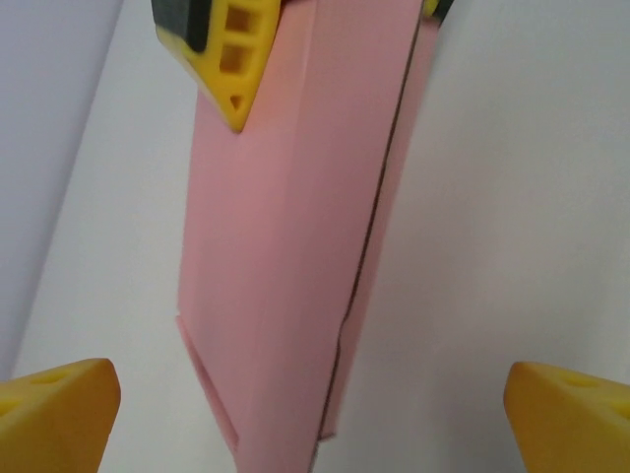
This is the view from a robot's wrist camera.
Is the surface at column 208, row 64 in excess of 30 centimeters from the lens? Nope.
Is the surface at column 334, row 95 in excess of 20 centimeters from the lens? Nope.
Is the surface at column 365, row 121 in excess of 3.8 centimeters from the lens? Yep.
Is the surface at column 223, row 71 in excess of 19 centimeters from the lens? Nope.
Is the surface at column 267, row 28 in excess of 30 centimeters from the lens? Nope.
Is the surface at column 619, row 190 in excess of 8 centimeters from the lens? Yep.
